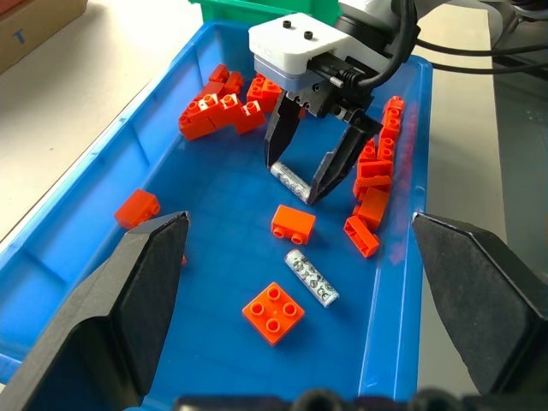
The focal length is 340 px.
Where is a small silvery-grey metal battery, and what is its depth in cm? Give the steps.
Pixel: (300, 265)
Edges: (288, 252), (332, 302)
Apparent size = sqrt((332 - 288)^2 + (302 - 252)^2) = 67 px
Physical size: about 4.4 cm
Distance from the camera = focal length * physical size / apparent size = 340 * 4.4 / 67 = 22.3 cm
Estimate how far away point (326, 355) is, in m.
0.211
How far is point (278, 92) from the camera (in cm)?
31.7
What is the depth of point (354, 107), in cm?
22.0
